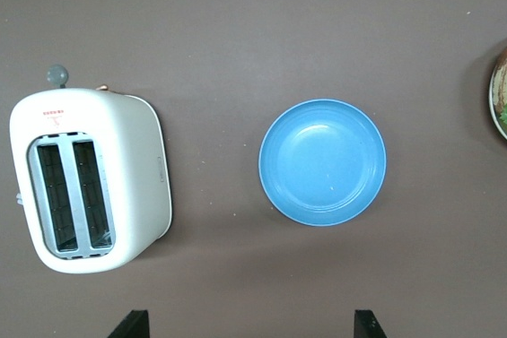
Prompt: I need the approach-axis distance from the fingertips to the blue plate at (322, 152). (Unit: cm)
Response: For the fingertips to be even with the blue plate at (322, 152), the arm must advance 40.1 centimeters.

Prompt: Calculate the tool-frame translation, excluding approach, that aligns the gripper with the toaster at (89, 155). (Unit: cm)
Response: The alignment correction needed for the toaster at (89, 155) in the gripper's own frame is 21.5 centimeters left and 7.6 centimeters up.

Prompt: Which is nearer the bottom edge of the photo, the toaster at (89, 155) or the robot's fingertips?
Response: The robot's fingertips are nearer the bottom of the photo than the toaster at (89, 155).

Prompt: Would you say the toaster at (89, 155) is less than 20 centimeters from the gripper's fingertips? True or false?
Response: False

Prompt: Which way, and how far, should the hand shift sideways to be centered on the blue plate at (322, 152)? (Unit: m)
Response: Laterally, the blue plate at (322, 152) lies away from the gripper tips by 0.086 meters right.

